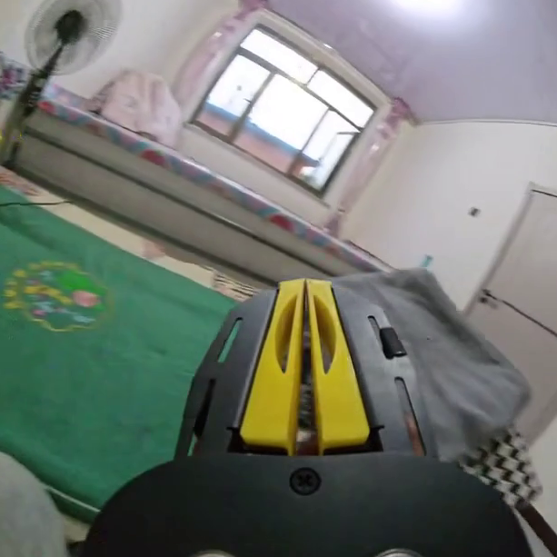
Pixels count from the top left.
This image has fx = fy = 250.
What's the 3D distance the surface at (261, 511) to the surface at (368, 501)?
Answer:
About 0.022 m.
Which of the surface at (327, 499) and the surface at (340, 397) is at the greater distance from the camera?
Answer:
The farther one is the surface at (340, 397).
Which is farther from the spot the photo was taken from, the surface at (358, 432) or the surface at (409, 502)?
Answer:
The surface at (358, 432), I'd say.
